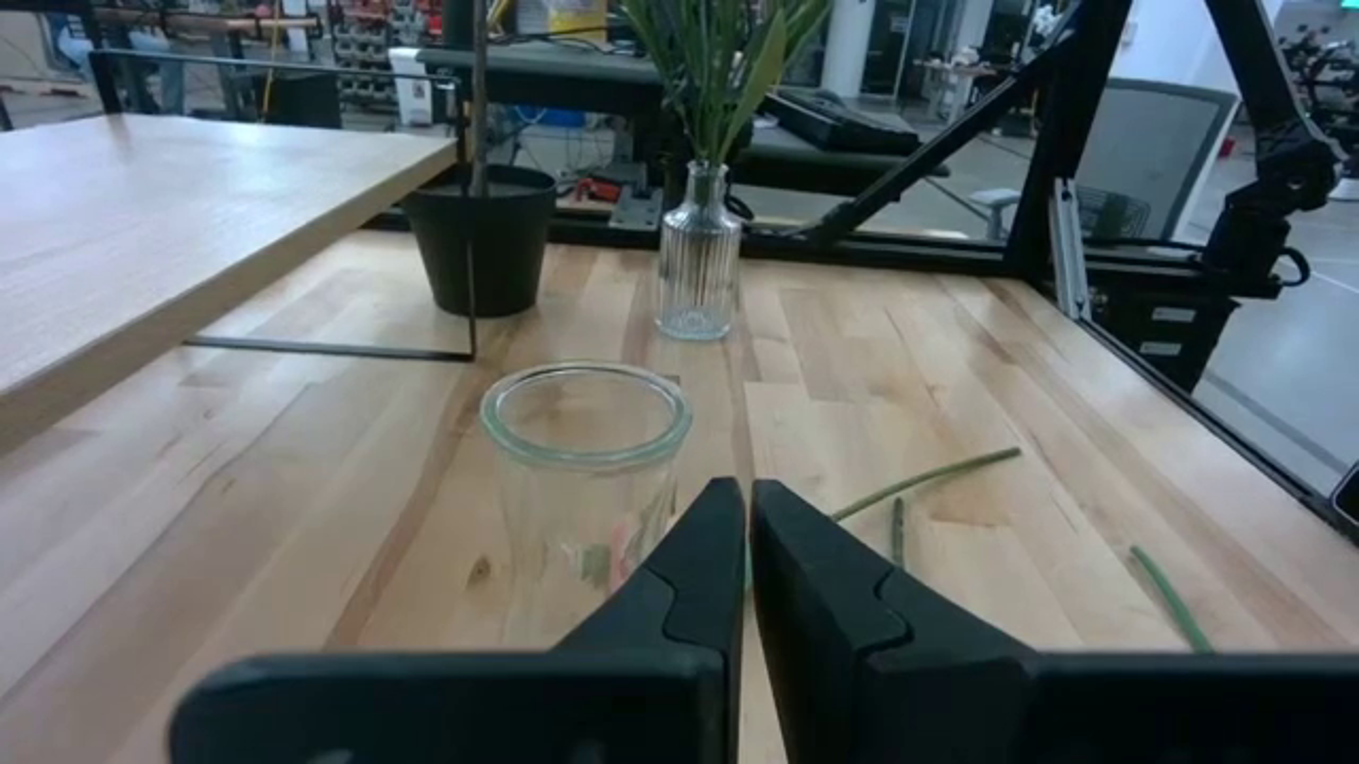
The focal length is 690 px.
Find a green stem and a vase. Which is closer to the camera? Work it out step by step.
Green stem: pixel (1177, 605), depth: about 30.9 cm
Vase: pixel (701, 230), depth: about 49.6 cm
Comparison: 30.9 < 49.6
Closer to the camera: green stem
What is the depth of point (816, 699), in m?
0.071
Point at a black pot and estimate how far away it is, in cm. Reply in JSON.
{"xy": [506, 219], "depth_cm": 49.9}
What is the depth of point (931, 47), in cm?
349.6
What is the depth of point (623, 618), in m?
0.064
